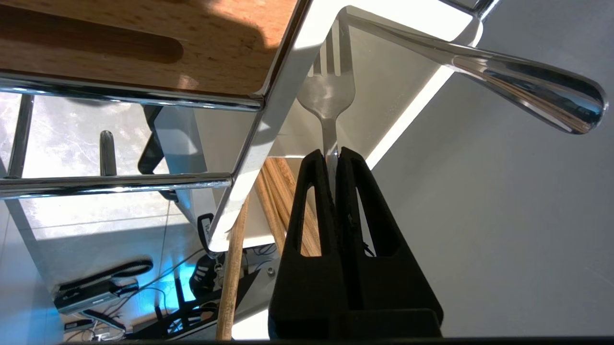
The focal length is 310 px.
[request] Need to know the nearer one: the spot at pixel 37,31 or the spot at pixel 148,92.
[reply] The spot at pixel 37,31 sits closer.
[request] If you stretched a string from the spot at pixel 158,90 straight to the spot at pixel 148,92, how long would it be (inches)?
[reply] Close to 0.1 inches.
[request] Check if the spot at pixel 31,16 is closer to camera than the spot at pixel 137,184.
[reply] Yep.
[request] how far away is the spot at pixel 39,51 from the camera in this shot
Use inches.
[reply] Its depth is about 3.0 inches.
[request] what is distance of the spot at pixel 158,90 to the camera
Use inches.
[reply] Looks like 3.8 inches.
